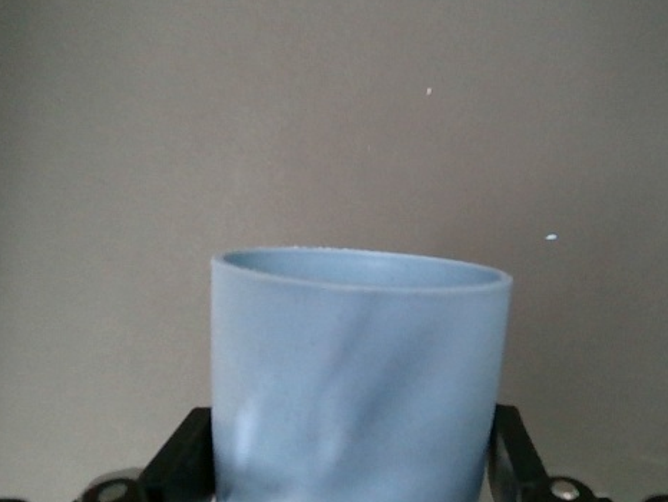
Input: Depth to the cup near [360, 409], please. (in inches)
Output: 5.3
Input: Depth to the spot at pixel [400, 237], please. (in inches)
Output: 18.2
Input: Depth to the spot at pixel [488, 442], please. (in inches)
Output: 6.0
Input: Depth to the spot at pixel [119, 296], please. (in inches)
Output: 21.4
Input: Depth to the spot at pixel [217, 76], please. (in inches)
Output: 16.9
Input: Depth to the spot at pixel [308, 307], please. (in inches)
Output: 5.1
